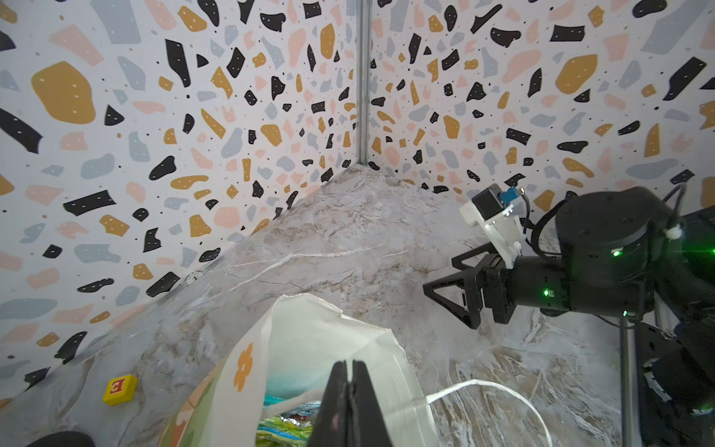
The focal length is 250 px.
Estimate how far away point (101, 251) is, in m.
0.41
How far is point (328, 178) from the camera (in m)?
0.81
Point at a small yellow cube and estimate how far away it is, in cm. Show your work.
Location: (123, 385)
Edge pixels: (107, 385), (133, 394)
Apparent size = sqrt((133 - 107)^2 + (394 - 385)^2) = 28 px
True size ≈ 4.0 cm
Distance = focal length * true size / apparent size = 250 * 4.0 / 28 = 35.7 cm
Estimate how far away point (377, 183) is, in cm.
76.6
